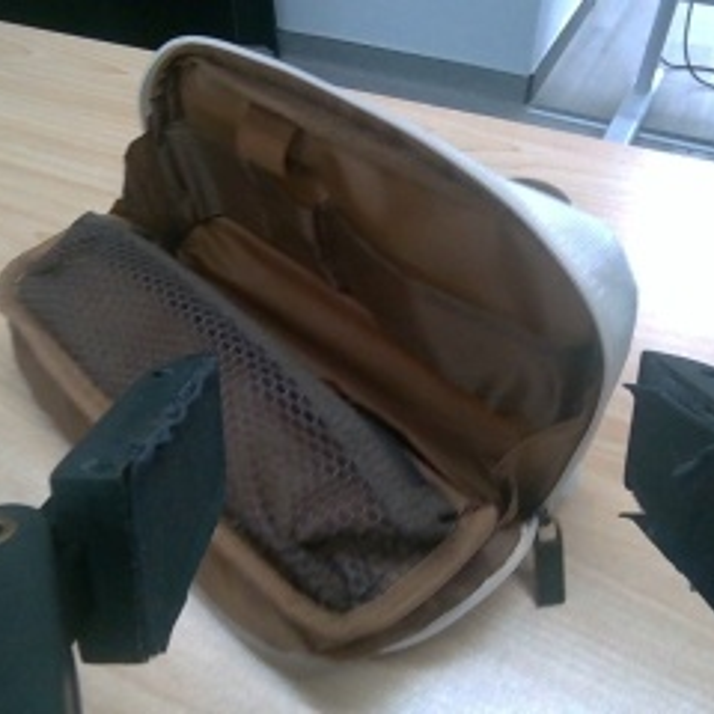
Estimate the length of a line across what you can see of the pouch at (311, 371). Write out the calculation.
Actual size ≈ 14.4 cm
Endpoints: (211, 590), (421, 136)
Size in pixels = √((421 - 211)² + (590 - 136)²) = 500 px
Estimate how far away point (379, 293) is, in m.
0.24
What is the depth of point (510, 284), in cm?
19.4
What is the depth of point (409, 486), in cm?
17.0
